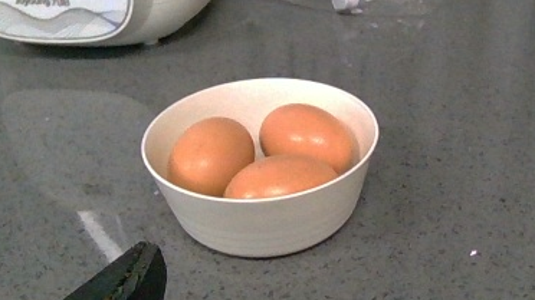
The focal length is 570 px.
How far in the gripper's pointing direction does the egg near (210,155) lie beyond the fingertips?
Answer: 6.4 in
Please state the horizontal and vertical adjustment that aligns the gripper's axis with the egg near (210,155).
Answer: 2.9 in left, then 3.3 in down
